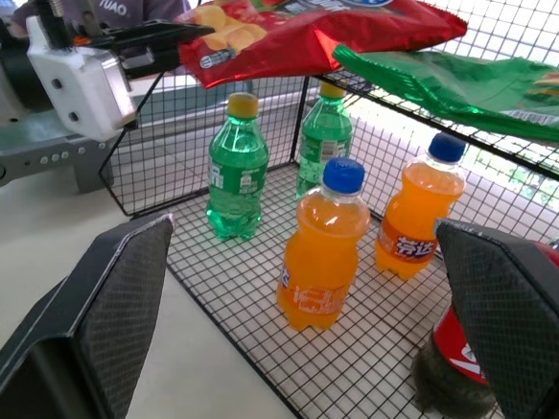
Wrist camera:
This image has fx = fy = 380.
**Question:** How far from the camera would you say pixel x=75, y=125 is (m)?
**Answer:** Depth: 0.214 m.

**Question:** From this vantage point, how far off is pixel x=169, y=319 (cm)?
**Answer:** Close to 33.1 cm.

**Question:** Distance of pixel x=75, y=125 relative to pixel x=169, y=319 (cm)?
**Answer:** About 18.9 cm, straight-line.

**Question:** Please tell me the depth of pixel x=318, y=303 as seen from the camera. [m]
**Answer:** I'd say 0.318 m.

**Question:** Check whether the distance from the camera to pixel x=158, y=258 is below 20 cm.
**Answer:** Yep.

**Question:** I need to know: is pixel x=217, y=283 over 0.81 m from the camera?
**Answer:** Nope.

